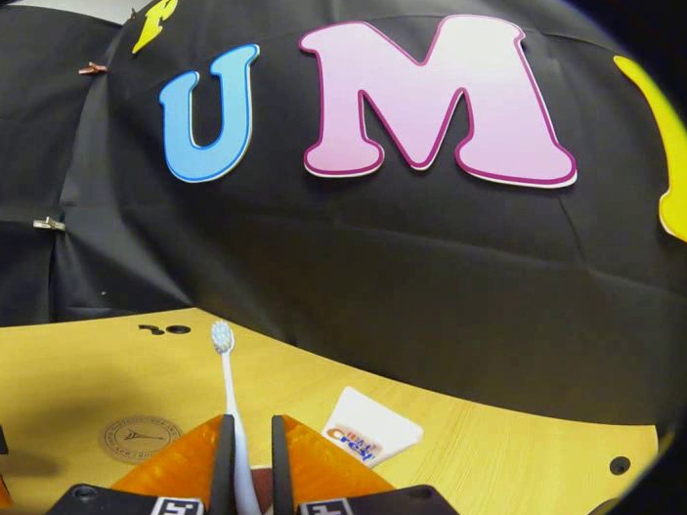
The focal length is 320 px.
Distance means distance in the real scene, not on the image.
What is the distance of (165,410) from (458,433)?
0.334m

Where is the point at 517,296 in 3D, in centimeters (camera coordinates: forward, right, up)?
(32.8, 20.9, -4.5)

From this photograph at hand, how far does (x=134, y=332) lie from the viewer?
0.501 metres

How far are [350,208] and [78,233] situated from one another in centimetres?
85.6

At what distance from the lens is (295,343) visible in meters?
0.552

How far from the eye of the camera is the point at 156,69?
1.844 feet

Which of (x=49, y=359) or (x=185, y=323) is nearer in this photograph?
(x=49, y=359)

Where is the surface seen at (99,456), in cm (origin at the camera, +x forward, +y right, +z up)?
(15.5, -19.5, -19.9)

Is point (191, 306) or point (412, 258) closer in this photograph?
point (412, 258)

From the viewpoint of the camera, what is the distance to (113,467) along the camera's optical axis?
150 millimetres

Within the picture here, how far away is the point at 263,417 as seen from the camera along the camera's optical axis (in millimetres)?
297

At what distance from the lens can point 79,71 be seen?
61.0 centimetres

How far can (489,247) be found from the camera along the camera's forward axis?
13.38 inches

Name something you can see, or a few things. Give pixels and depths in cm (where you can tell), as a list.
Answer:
- toothbrush (226, 377)
- coaster (141, 436): 20.8 cm
- toothpaste (370, 428)

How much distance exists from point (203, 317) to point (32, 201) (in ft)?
2.352

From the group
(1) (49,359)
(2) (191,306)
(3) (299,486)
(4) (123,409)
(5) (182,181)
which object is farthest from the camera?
(2) (191,306)

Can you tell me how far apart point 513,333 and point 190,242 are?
2.067ft

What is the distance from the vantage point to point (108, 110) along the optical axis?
27.26 inches
